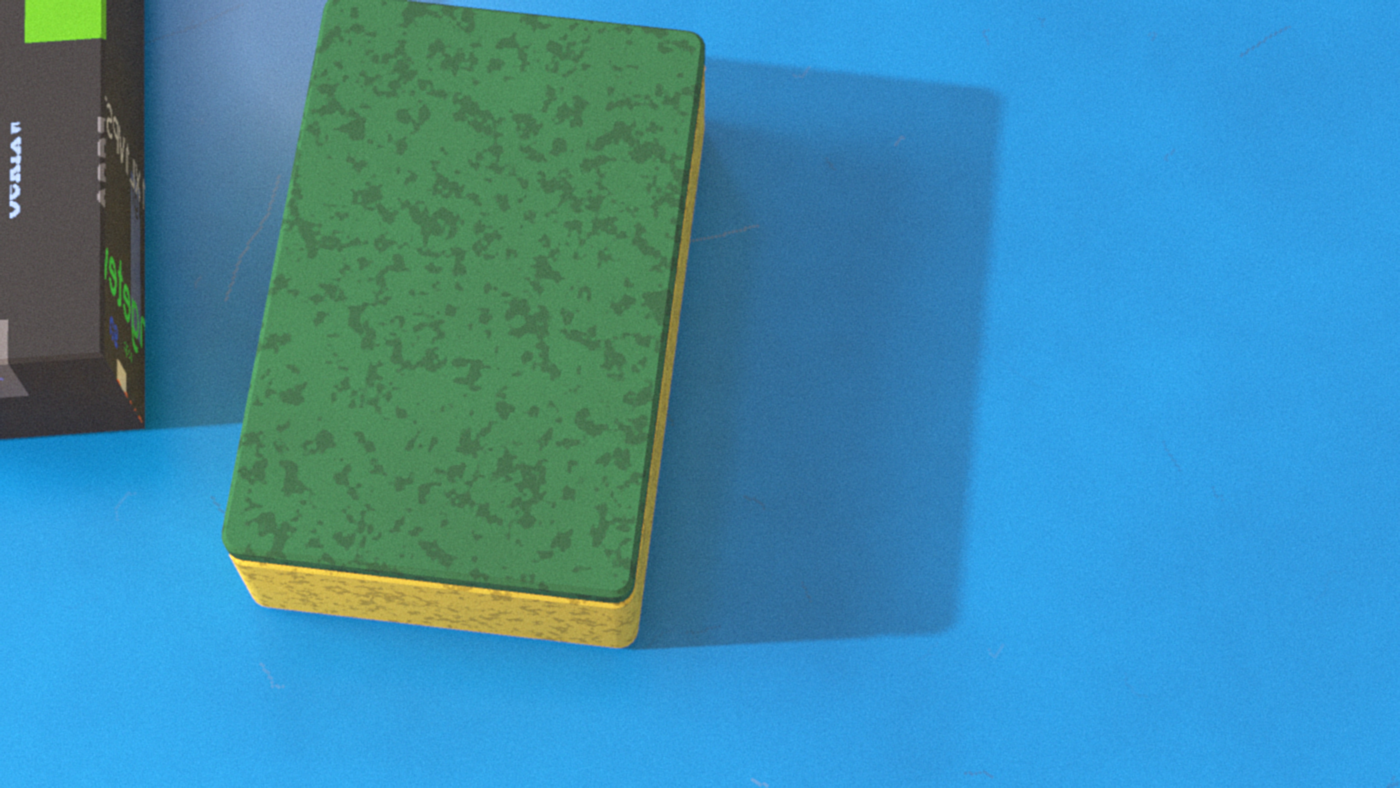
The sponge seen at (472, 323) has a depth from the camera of 475 millimetres.
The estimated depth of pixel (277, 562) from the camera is 462 millimetres.
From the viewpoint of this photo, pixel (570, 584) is 457 millimetres away.
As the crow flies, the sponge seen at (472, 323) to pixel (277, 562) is 56 millimetres.
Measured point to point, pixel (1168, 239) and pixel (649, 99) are 111 millimetres apart.
